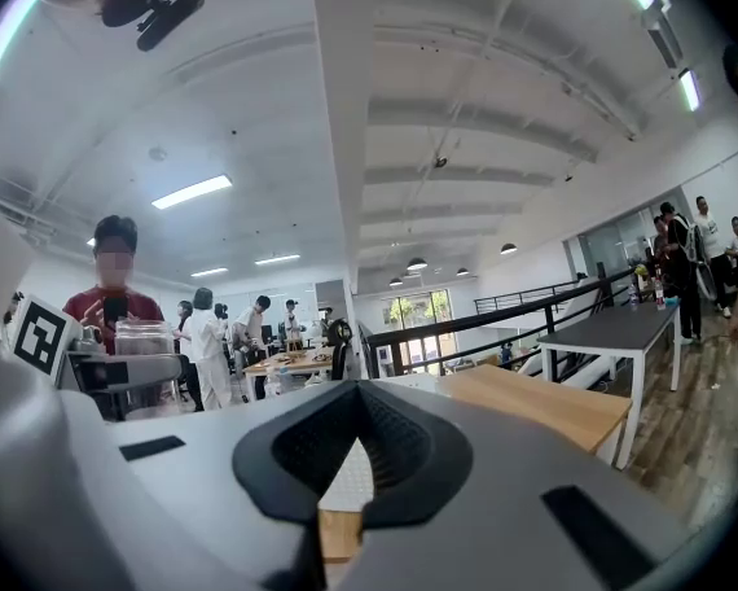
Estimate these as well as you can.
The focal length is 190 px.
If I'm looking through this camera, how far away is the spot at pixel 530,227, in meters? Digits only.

4.977

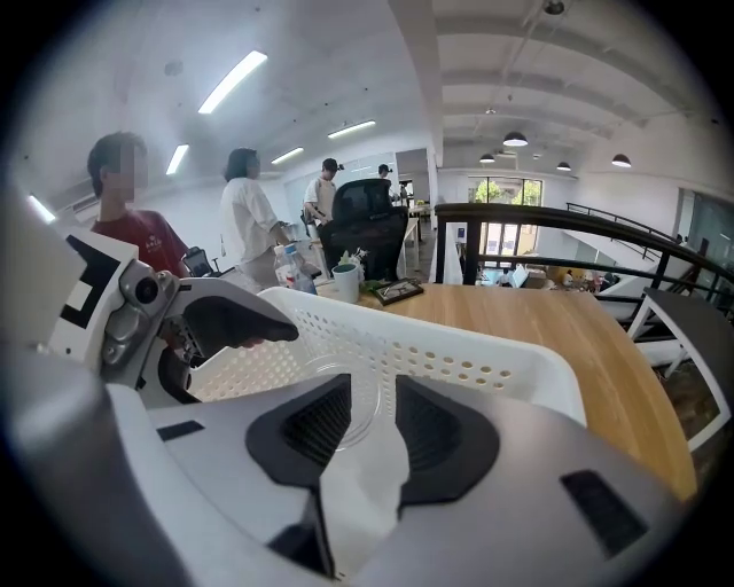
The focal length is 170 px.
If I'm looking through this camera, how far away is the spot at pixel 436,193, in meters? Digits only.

4.543

